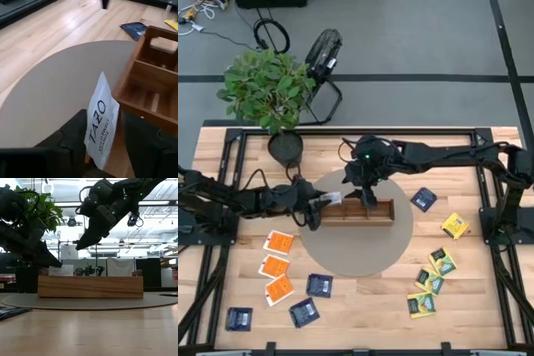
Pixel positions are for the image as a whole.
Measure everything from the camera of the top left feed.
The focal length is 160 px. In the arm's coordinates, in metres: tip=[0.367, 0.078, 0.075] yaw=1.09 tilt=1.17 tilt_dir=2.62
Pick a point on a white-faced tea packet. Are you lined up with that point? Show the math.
White-faced tea packet: pixel (101, 121)
Spot straight below the gripper: (105, 118)
Error right in the image ~ -0.004 m
Error up in the image ~ -0.004 m
Image right, in the arm's axes = (cos(yaw), sin(yaw)) = (cos(1.09), sin(1.09)) = (0.462, 0.887)
Image up, in the arm's axes = (-sin(yaw), cos(yaw)) = (-0.887, 0.462)
Move = error right * image right + error up * image up = -0.004 * (0.462, 0.887) + (-0.004) * (-0.887, 0.462) = (0.002, -0.005) m
New position = tip + move = (0.367, 0.078) + (0.002, -0.005) = (0.369, 0.073) m
Length of the move = sqrt(0.002**2 + (-0.005)**2) = 0.005 m
Lined up (within 0.02 m)? 0.005 < 0.02, so yes
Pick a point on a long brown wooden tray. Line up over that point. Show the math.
Long brown wooden tray: pixel (156, 86)
Spot straight below the gripper: (105, 118)
Error right in the image ~ 0.084 m
Error up in the image ~ 0.097 m
Image right, in the arm's axes = (cos(yaw), sin(yaw)) = (cos(1.09), sin(1.09)) = (0.462, 0.887)
Image up, in the arm's axes = (-sin(yaw), cos(yaw)) = (-0.887, 0.462)
Move = error right * image right + error up * image up = 0.084 * (0.462, 0.887) + 0.097 * (-0.887, 0.462) = (-0.047, 0.119) m
New position = tip + move = (0.367, 0.078) + (-0.047, 0.119) = (0.320, 0.197) m
Length of the move = sqrt((-0.047)**2 + 0.119**2) = 0.128 m
Lined up before the move (within 0.02 m)? 0.128 >= 0.02, so no
